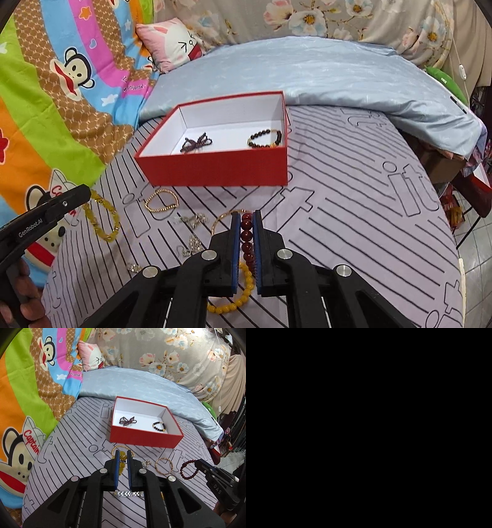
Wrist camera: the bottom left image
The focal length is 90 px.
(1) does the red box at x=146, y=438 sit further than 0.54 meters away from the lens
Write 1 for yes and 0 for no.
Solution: 0
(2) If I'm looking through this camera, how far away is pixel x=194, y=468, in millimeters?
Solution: 244 millimeters
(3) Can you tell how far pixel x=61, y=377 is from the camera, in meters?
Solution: 0.364 meters
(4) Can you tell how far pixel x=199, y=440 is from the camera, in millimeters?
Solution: 359 millimeters
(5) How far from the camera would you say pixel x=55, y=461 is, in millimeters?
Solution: 189 millimeters
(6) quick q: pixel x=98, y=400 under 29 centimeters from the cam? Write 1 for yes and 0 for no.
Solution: 0
